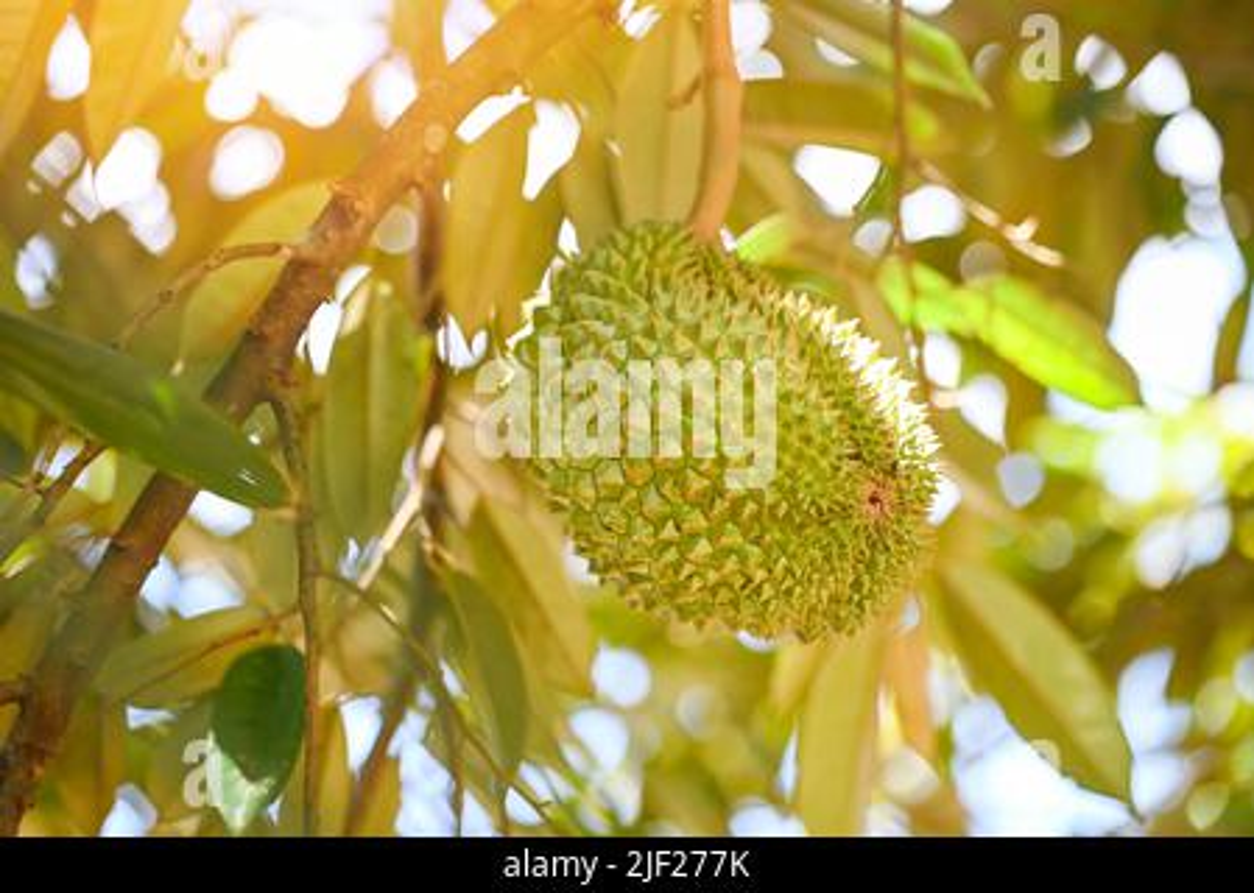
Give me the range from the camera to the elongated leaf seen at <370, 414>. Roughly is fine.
Around 1.5m.
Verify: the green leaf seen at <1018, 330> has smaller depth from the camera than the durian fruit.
No.
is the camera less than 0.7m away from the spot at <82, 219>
No.
